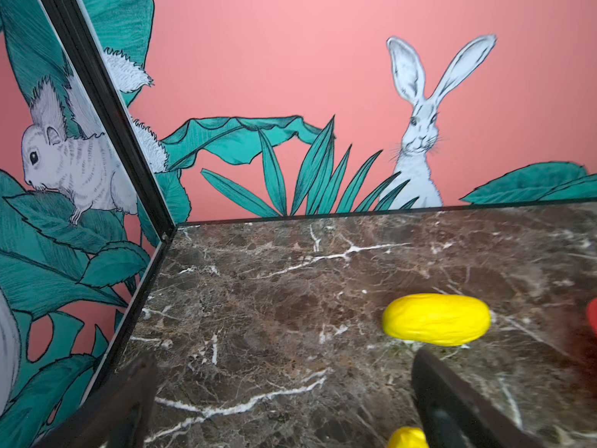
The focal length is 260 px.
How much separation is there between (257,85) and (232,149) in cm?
11.6

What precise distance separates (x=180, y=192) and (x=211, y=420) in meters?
0.388

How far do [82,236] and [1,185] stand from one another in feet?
0.378

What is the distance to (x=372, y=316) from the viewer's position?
0.383 m

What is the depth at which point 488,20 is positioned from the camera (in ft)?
1.278

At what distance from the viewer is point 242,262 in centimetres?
46.0

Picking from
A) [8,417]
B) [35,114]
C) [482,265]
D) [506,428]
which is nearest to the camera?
[506,428]

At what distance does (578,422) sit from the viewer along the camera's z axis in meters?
0.291

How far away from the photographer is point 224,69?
40.0cm

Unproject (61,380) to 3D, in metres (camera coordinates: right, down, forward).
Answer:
(-0.304, 0.188, 0.319)

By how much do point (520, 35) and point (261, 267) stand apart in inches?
20.70

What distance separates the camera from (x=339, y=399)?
309mm

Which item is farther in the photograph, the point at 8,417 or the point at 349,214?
the point at 349,214

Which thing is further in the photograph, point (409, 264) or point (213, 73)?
point (409, 264)

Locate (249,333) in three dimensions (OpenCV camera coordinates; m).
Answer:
(-0.072, 0.144, 0.367)

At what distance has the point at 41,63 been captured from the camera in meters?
0.303

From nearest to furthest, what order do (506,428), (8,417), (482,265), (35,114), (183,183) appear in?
(506,428)
(8,417)
(35,114)
(482,265)
(183,183)

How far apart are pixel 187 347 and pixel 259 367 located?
10.7 cm

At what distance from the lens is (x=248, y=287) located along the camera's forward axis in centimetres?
42.4

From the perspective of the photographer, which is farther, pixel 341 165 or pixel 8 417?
pixel 341 165

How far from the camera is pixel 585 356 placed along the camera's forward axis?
338 mm

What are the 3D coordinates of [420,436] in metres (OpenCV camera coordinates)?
(0.104, 0.170, 0.234)

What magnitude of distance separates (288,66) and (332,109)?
0.099 m
